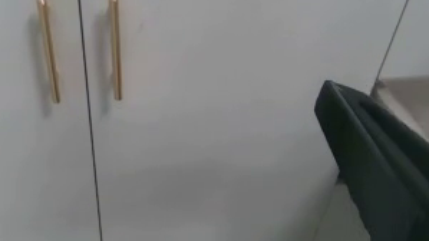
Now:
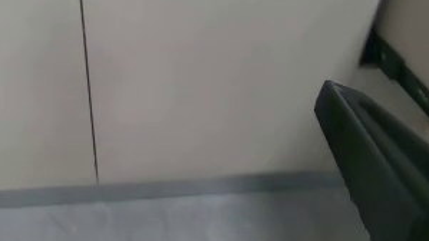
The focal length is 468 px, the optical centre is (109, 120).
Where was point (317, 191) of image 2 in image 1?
out of view
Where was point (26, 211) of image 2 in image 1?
out of view
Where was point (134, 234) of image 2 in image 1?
out of view
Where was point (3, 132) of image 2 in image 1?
[20, 232]
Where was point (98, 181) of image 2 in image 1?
out of view
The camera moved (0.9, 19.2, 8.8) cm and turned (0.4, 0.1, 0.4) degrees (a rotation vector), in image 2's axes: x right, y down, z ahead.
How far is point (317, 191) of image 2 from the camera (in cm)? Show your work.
In image 1: out of view, so can't triangulate
Depth ≈ 94.9 cm
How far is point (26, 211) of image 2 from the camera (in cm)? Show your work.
In image 1: out of view, so can't triangulate
Depth ≈ 96.2 cm
